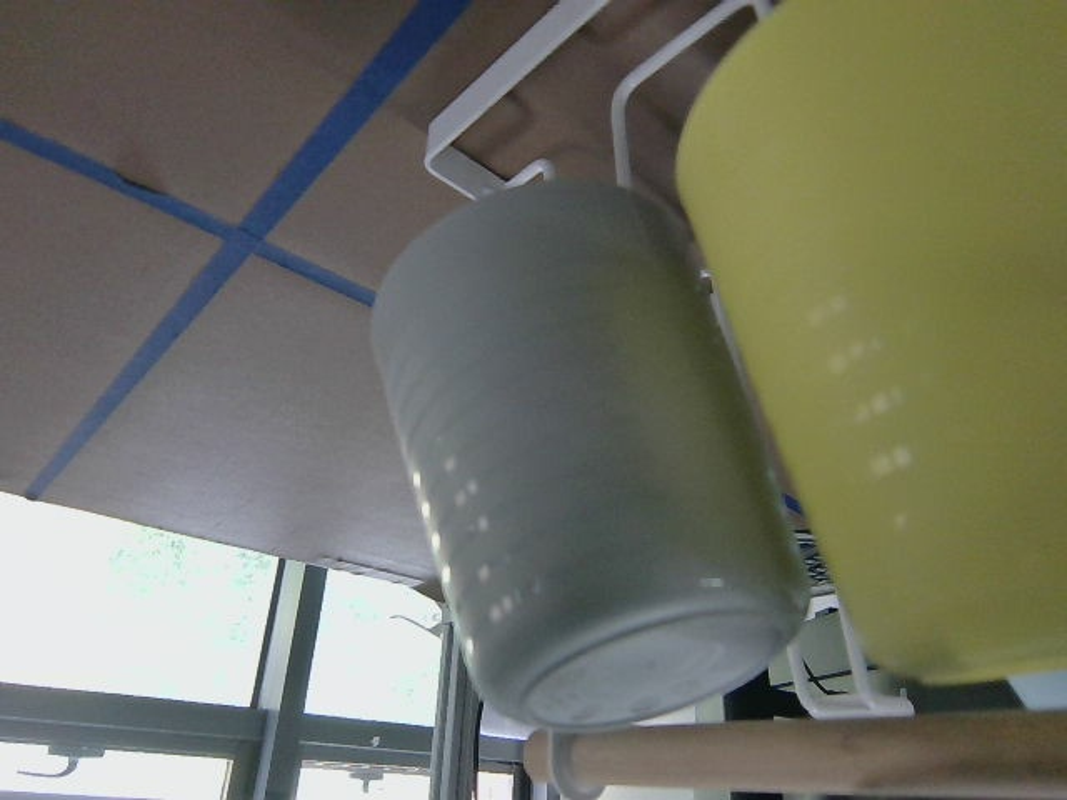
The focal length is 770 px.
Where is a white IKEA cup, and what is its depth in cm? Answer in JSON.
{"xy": [597, 499], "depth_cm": 11.3}
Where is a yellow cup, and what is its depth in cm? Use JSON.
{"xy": [872, 157], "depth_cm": 8.9}
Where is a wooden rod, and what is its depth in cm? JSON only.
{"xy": [1006, 754], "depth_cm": 11.9}
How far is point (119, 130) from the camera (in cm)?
23.8
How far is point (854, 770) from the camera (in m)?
0.136
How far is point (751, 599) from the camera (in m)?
0.112
